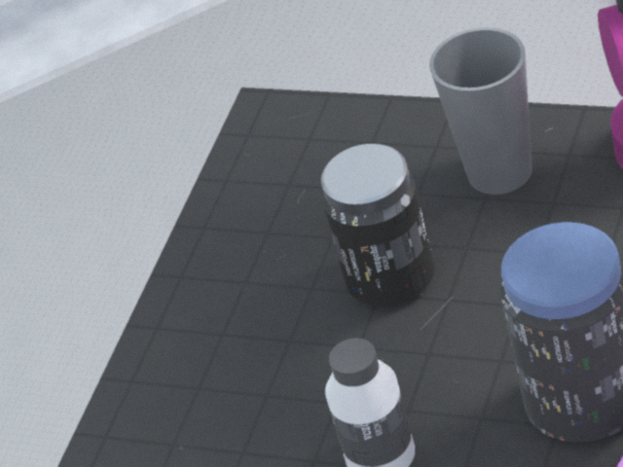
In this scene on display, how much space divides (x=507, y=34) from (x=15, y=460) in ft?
3.49

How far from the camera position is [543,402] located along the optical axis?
144.0 cm

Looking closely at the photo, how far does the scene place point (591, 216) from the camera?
63.36 inches

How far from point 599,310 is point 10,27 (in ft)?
5.83

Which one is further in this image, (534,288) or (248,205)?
(248,205)

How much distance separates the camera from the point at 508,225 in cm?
162.0

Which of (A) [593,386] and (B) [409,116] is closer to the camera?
(A) [593,386]

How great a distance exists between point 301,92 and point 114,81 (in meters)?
1.17

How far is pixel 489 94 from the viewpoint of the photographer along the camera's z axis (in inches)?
61.73

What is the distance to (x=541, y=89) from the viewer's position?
8.975 feet

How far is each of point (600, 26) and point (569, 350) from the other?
0.967 feet

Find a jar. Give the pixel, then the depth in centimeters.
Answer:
[567, 329], 138.1 centimeters

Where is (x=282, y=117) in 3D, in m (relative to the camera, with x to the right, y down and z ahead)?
(-0.022, -0.091, 1.759)

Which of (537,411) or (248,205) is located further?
(248,205)

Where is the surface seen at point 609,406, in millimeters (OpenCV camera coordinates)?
(191, 110, 1435)

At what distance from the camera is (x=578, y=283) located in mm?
1380

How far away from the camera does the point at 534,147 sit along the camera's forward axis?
1674 millimetres

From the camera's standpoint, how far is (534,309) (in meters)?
1.38
